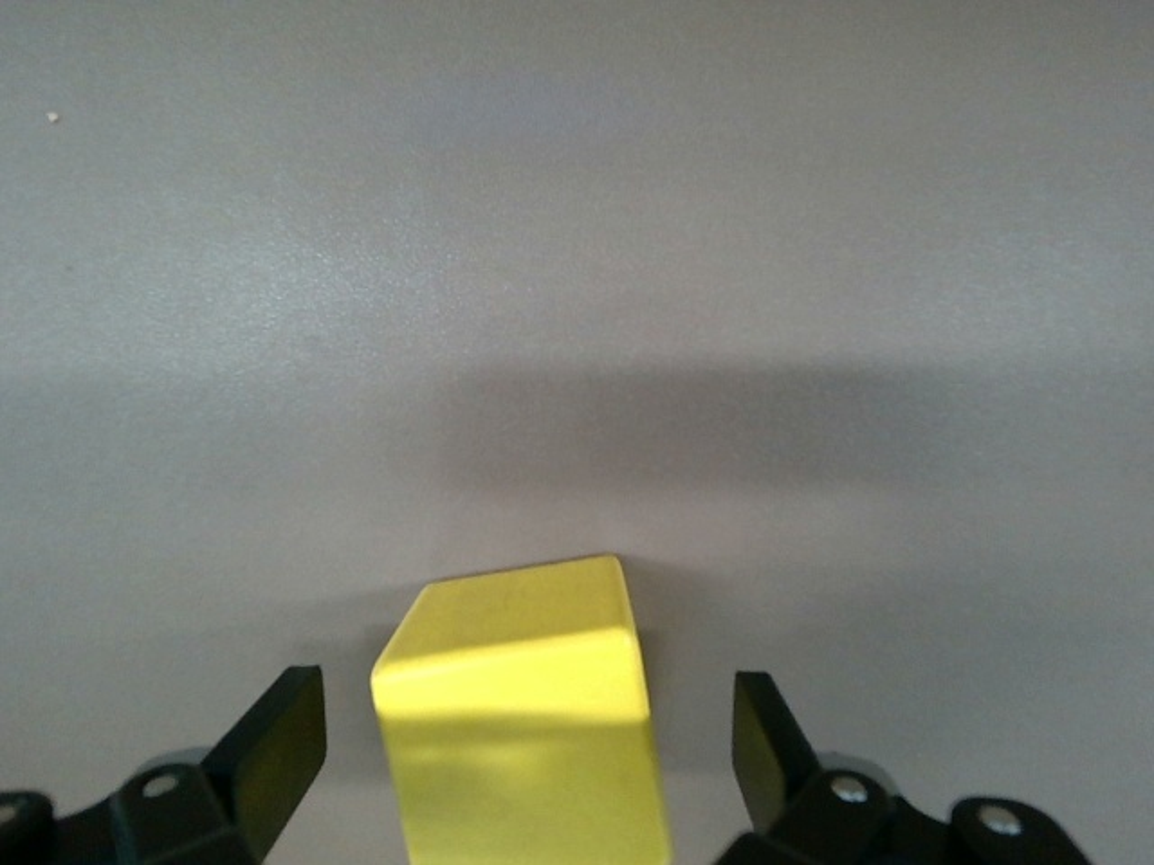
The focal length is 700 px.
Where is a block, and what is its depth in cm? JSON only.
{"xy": [511, 698], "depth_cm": 12.6}
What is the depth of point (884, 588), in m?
0.18
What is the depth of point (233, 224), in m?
0.16
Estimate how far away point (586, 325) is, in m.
0.17
